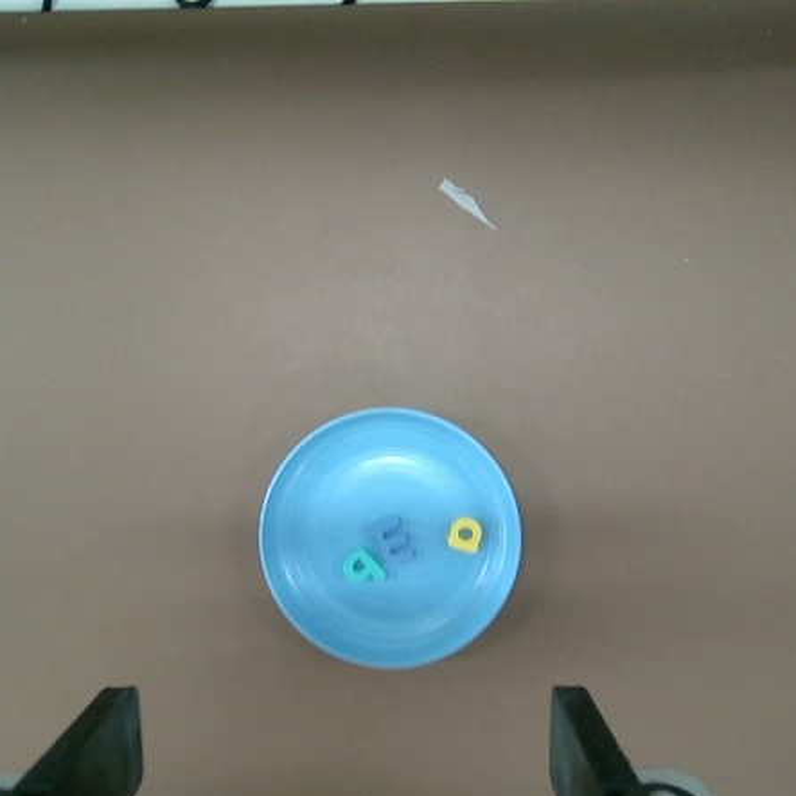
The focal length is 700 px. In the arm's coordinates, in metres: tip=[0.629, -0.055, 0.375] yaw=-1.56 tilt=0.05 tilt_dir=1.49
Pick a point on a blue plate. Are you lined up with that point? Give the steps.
Blue plate: pixel (363, 504)
Spot straight below the gripper: (404, 478)
Error right in the image ≈ -0.032 m
Error up in the image ≈ -0.020 m
Image right, in the arm's axes = (cos(yaw), sin(yaw)) = (cos(-1.56), sin(-1.56)) = (0.011, -1.000)
Image up, in the arm's axes = (-sin(yaw), cos(yaw)) = (1.000, 0.011)
Move = error right × image right + error up × image up = -0.032 × (0.011, -1.000) + (-0.020) × (1.000, 0.011) = (-0.020, 0.032) m
New position = tip + move = (0.629, -0.055) + (-0.020, 0.032) = (0.609, -0.023) m
Distance to move = √((-0.020)² + 0.032²) = 0.038 m
Lined up (within 0.02 m)? 0.038 ≥ 0.02, so no
